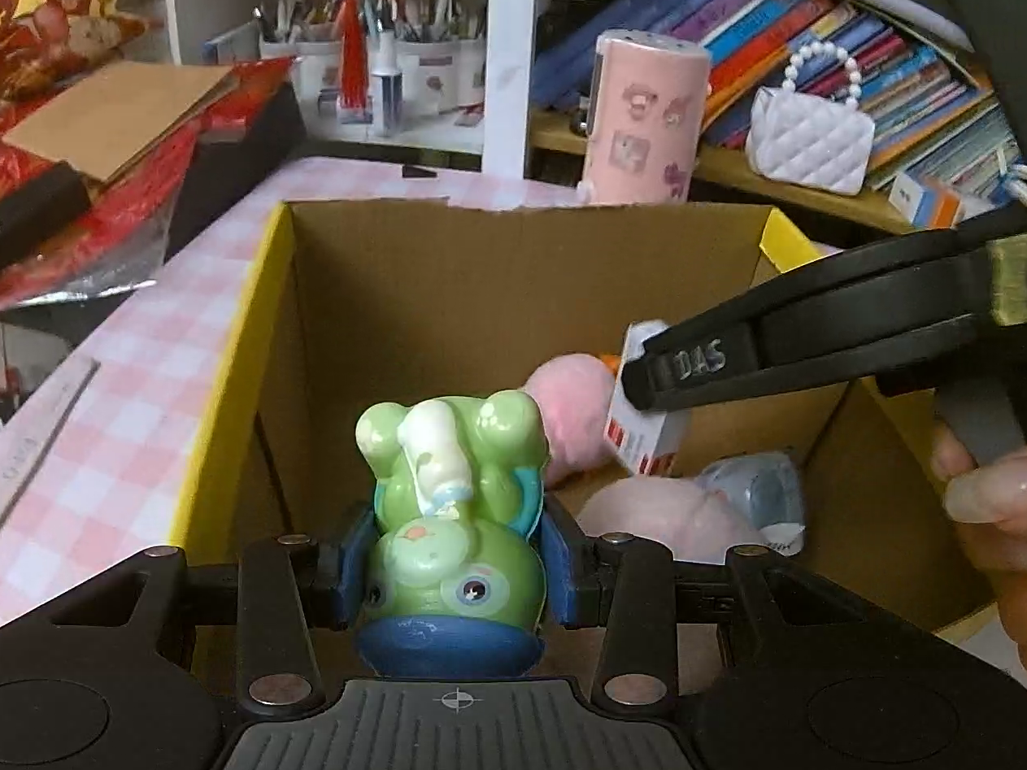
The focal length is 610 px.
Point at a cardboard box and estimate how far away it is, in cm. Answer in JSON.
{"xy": [370, 301], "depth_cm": 28.6}
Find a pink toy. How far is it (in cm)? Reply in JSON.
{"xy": [569, 389], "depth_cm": 26.7}
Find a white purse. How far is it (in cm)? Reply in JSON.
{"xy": [804, 140], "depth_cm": 47.6}
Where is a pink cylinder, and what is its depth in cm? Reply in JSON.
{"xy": [650, 80], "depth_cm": 37.4}
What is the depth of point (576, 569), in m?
0.103
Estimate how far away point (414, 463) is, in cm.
13.4
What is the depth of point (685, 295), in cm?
29.8
